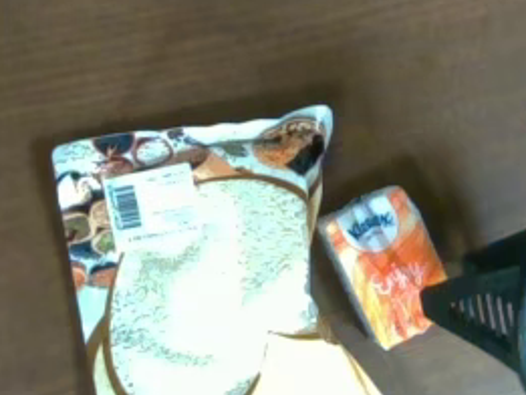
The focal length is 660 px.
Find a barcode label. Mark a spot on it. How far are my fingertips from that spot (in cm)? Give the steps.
Where the fingertips would meet: at (226, 341), depth ≈ 9.5 cm
Barcode label: at (152, 196), depth ≈ 35.8 cm
Ahead = object depth − fingertip depth = 35.8 − 9.5 = 26.3 cm
Right of the fingertips ≈ -4.3 cm
Down from the fingertips ≈ 1.3 cm
Total distance = √(ahead² + right² + down²) = √(26.3² + (-4.3)² + 1.3²) = 26.7 cm
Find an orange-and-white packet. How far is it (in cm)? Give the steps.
Position in the image: (375, 236)
Opposite edges: (357, 199), (423, 331)
Apparent size = √((423 − 357)² + (331 − 199)²) = 148 px
Actual size ≈ 7.7 cm
Depth = focal length × actual size ÷ apparent size = 660 × 7.7 ÷ 148 = 34.3 cm
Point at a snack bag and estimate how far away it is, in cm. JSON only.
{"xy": [232, 391], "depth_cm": 34.1}
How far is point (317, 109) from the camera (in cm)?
36.5
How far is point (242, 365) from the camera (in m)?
0.342
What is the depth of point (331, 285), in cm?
37.3
